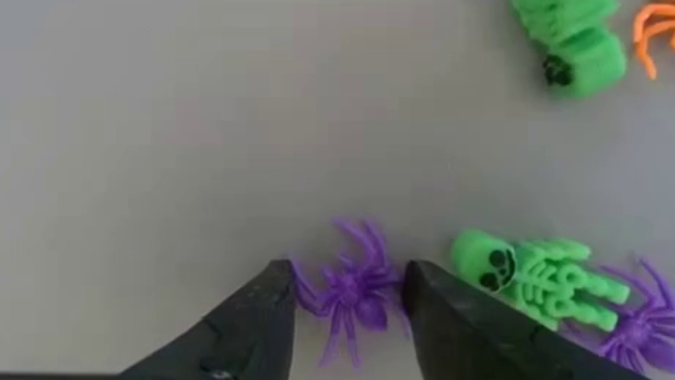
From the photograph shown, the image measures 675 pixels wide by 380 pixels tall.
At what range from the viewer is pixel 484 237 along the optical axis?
9.2 cm

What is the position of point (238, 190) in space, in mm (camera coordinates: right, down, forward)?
(-19, 0, 88)

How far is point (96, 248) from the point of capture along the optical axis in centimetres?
9.0

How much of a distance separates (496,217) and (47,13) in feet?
0.297

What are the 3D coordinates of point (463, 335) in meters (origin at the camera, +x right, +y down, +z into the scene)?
(0.020, 0.023, 0.076)

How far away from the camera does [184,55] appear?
8.4 centimetres

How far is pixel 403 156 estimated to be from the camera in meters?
0.088

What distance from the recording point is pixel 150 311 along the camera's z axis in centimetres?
9.3

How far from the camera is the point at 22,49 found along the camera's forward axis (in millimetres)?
84

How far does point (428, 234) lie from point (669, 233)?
0.145ft

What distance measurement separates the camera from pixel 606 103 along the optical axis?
0.291ft

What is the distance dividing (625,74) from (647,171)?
0.71 inches

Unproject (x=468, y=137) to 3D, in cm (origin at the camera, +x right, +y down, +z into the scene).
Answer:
(2.3, -0.9, 8.8)

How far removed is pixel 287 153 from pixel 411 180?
2.3 centimetres

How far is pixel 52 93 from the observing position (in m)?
0.085

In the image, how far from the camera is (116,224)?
0.089m
